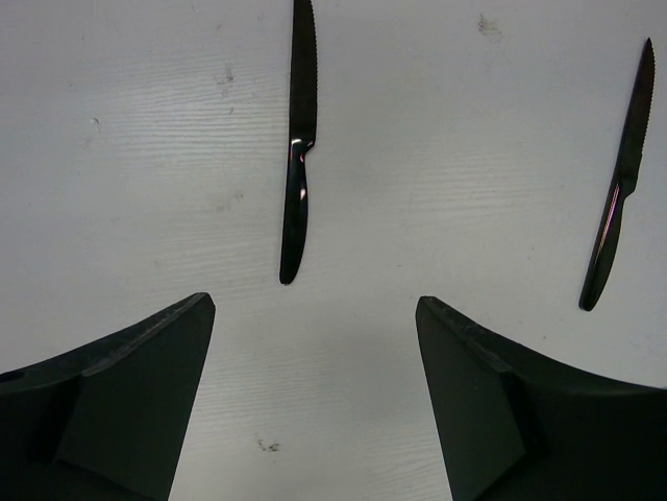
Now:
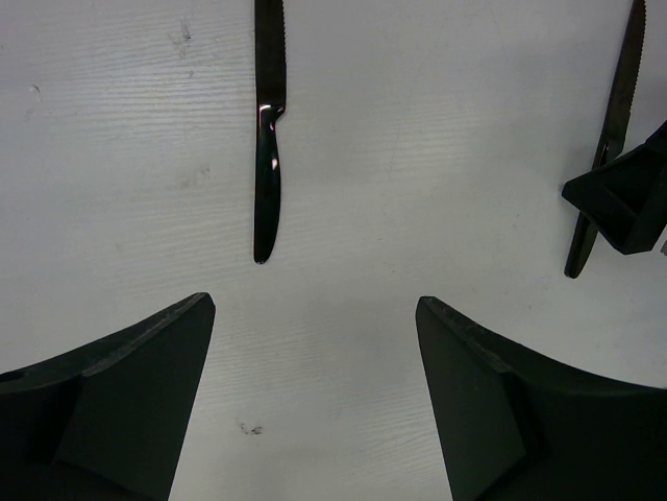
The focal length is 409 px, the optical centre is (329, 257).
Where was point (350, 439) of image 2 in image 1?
[364, 462]
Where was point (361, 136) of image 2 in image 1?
[383, 169]
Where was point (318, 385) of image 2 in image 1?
[335, 405]
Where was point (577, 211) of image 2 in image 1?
[591, 244]
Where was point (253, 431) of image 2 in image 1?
[271, 448]
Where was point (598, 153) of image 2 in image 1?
[611, 192]
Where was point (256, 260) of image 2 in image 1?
[282, 281]
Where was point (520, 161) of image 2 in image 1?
[535, 196]
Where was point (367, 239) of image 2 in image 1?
[386, 266]
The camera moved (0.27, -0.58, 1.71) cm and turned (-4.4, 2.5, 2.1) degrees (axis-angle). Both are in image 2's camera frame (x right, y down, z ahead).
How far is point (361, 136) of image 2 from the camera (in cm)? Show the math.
Same point in image 1: (383, 169)
Lens distortion: small
Corrected for the turn = (383, 169) rotated by (4.4, -2.5, -2.1) degrees = (362, 134)
Shift in y = 134 - 136 = -2 px, too small to triangulate
Estimated depth ≈ 27.8 cm
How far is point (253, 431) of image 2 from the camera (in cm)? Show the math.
Same point in image 1: (271, 448)
Lens distortion: small
Corrected for the turn = (271, 448) rotated by (4.4, -2.5, -2.1) degrees = (261, 414)
Shift in y = 414 - 431 = -17 px
Pixels from centre = 414 - 257 = 157 px
Depth = (focal length * move down - pixels from centre * move ahead) / shift = (409 * (-0.58) - 157 * 1.71) / (-17) = (-237.22 - 268.47) / (-17) = -505.69 / (-17) = 29.7 cm
